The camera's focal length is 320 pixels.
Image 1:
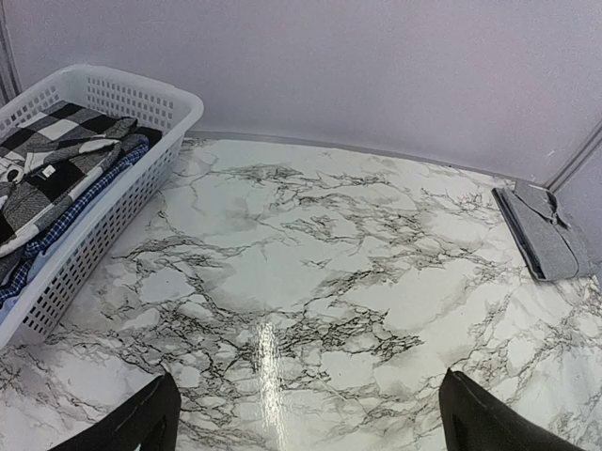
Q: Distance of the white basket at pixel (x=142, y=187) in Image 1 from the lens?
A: It's 30.6 cm away.
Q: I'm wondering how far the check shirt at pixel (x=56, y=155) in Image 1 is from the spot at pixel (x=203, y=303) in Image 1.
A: Roughly 20.6 cm in a straight line.
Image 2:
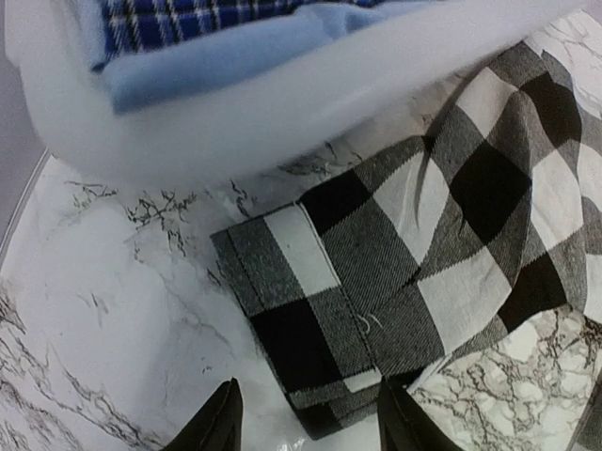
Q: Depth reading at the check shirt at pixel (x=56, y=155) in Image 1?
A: I'd estimate 22.1 cm.
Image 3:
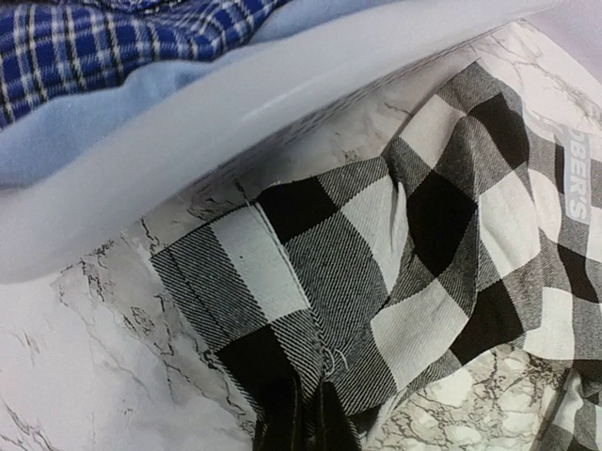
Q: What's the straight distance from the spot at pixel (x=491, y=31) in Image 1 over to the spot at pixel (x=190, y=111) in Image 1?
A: Somewhere around 45.2 cm.
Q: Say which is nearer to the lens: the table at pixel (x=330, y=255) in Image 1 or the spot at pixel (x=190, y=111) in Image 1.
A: It looks like the spot at pixel (x=190, y=111) in Image 1 is nearer.
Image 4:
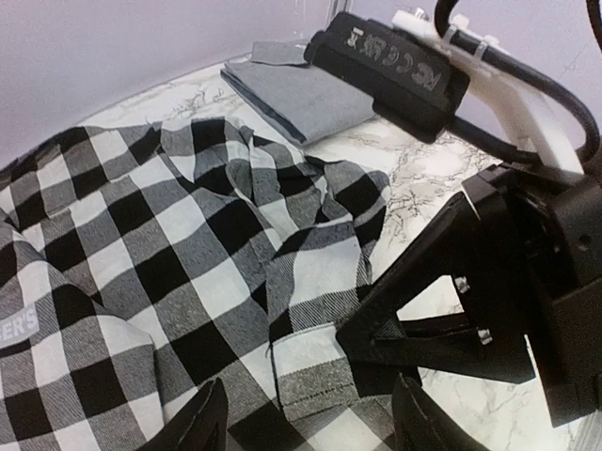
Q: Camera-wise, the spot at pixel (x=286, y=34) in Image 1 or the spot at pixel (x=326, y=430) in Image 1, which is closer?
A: Should be the spot at pixel (x=326, y=430) in Image 1.
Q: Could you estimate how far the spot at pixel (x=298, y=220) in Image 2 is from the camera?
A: 13.8 cm, roughly.
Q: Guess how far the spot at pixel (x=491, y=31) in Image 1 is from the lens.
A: The camera is 36.3 cm from the spot at pixel (x=491, y=31) in Image 1.
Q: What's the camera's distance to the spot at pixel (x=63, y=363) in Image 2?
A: Maybe 13.0 cm.
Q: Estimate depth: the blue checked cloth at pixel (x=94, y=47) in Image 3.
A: It's about 3.9 cm away.
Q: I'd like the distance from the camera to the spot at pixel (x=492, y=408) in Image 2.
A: It's roughly 12.8 cm from the lens.
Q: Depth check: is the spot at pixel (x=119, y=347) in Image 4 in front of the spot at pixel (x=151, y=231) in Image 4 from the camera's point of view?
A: Yes.
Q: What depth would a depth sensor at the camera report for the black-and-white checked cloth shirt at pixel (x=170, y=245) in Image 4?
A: 26.4 cm or so.
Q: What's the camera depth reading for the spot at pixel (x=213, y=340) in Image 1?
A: About 28.6 cm from the camera.
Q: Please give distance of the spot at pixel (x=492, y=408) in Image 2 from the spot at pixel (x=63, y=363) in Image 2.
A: Close to 23.3 cm.
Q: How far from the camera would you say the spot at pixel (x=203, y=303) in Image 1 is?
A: Maybe 30.6 cm.
